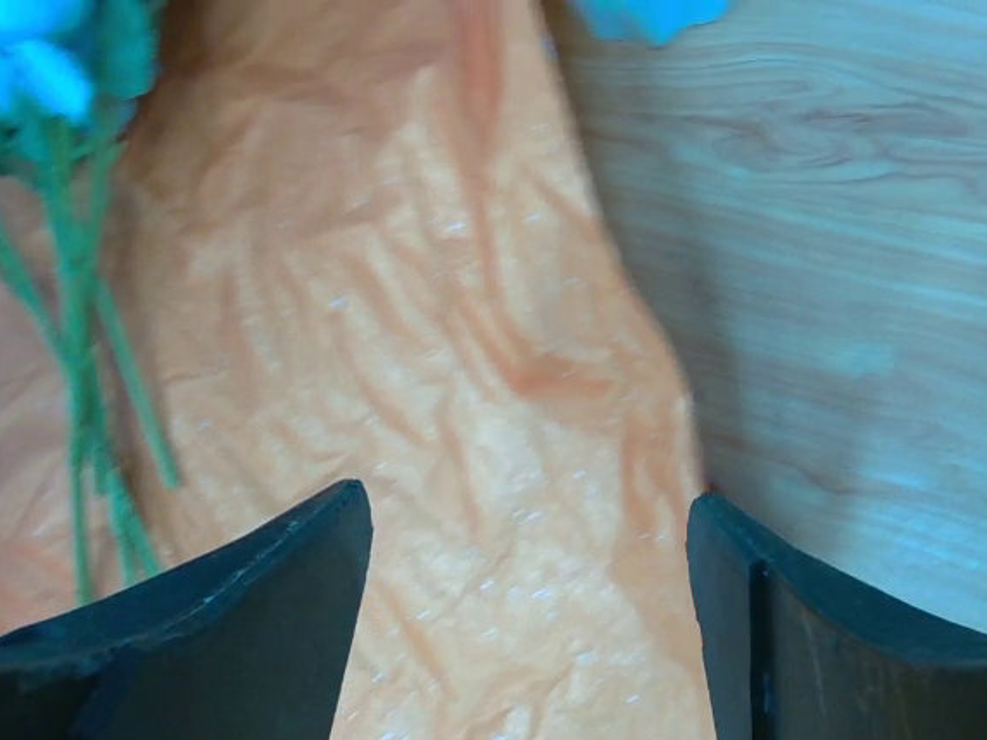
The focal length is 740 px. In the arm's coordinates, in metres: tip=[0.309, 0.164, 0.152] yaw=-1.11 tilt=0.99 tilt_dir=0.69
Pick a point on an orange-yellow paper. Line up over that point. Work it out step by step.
Orange-yellow paper: at (397, 335)
Going straight down, the gripper lands at: (656, 483)
Offset right in the image ≈ -0.113 m
Offset up in the image ≈ 0.063 m
Image right, in the arm's axes = (cos(yaw), sin(yaw)) = (cos(-1.11), sin(-1.11)) = (0.445, -0.896)
Image up, in the arm's axes = (-sin(yaw), cos(yaw)) = (0.896, 0.445)
Move = offset right × image right + offset up × image up = -0.113 × (0.445, -0.896) + 0.063 × (0.896, 0.445) = (0.006, 0.129) m
Goal = tip + move = (0.309, 0.164) + (0.006, 0.129) = (0.315, 0.293) m
Distance to move = √(0.006² + 0.129²) = 0.129 m
Lined up already (within 0.02 m)? 0.129 ≥ 0.02, so no
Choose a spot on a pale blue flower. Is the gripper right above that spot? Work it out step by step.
Pale blue flower: at (21, 68)
Going straight down, the gripper lands at: (656, 483)
Offset right in the image ≈ -0.246 m
Offset up in the image ≈ 0.170 m
Image right, in the arm's axes = (cos(yaw), sin(yaw)) = (cos(-1.11), sin(-1.11)) = (0.445, -0.896)
Image up, in the arm's axes = (-sin(yaw), cos(yaw)) = (0.896, 0.445)
Move = offset right × image right + offset up × image up = -0.246 × (0.445, -0.896) + 0.170 × (0.896, 0.445) = (0.043, 0.296) m
Goal = tip + move = (0.309, 0.164) + (0.043, 0.296) = (0.352, 0.460) m
Distance to move = √(0.043² + 0.296²) = 0.299 m
Lined up (within 0.02 m)? 0.299 ≥ 0.02, so no
